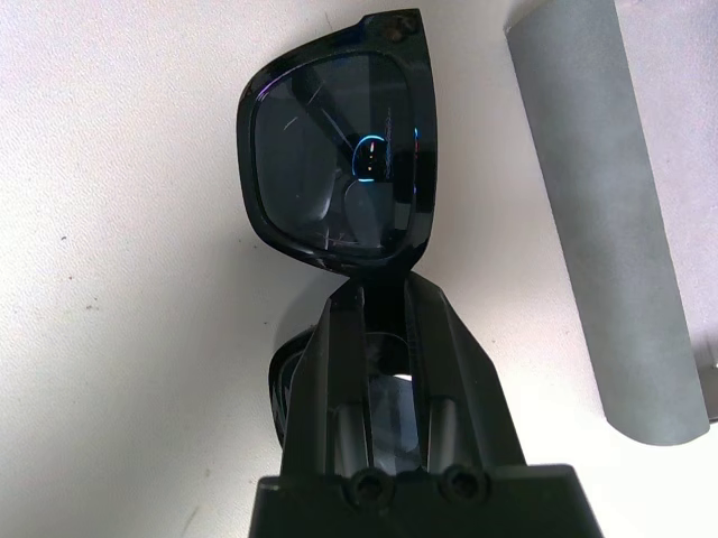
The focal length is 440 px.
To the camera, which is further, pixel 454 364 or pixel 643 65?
pixel 643 65

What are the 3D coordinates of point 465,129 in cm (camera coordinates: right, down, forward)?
(3.9, -4.9, 15.5)

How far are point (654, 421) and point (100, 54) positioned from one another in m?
0.22

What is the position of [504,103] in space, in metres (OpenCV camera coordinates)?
(0.054, -0.059, 0.158)

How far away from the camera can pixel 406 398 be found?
12.2cm

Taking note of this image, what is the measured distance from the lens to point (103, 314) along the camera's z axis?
0.435 ft

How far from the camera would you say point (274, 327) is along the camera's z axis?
144mm

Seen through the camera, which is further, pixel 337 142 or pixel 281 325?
pixel 281 325

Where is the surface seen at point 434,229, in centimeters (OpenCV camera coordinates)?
(2.8, -1.3, 15.5)

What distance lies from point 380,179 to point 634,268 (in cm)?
9.5

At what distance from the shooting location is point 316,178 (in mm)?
115

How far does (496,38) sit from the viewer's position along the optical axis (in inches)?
6.16

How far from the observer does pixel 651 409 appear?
0.15m

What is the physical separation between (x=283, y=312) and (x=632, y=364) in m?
0.12

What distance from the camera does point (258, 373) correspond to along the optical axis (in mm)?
144

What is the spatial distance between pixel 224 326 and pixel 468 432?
9.0 centimetres

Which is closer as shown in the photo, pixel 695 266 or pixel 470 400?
pixel 470 400

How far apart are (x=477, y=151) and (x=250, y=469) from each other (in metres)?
0.13

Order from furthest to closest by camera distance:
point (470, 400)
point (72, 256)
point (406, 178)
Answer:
1. point (72, 256)
2. point (406, 178)
3. point (470, 400)

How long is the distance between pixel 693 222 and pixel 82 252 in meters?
0.22

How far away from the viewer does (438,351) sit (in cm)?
9.3

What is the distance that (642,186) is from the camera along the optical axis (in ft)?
0.46

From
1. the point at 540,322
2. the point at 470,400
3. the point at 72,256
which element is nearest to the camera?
the point at 470,400
